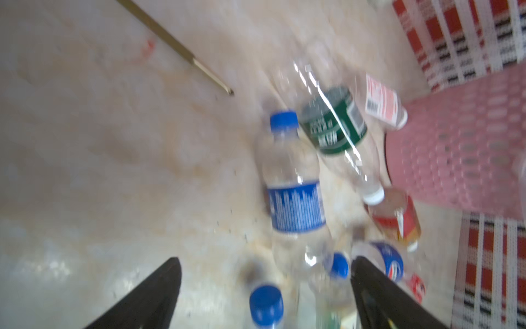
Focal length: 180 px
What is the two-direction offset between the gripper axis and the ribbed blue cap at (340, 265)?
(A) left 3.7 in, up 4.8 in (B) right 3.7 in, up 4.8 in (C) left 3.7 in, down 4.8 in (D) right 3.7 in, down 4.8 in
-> (D) right 3.7 in, down 4.8 in
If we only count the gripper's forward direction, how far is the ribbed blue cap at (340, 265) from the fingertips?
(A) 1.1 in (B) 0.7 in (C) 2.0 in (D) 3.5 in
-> (D) 3.5 in
